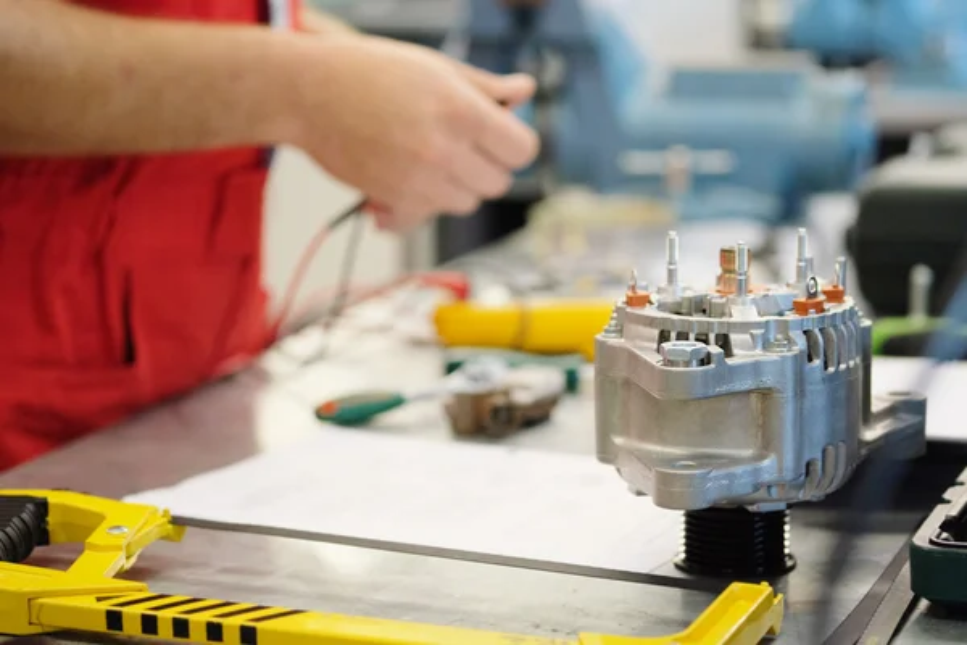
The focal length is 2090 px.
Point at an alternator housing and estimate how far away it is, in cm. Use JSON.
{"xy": [743, 394], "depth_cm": 110.4}
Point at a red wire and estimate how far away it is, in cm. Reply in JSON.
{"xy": [298, 279], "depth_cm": 179.4}
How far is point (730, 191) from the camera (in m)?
2.38
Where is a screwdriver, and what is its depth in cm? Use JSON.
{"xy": [395, 399], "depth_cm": 147.6}
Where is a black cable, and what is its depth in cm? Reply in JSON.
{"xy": [345, 271], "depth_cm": 184.4}
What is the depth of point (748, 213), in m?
2.33
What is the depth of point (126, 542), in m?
1.15
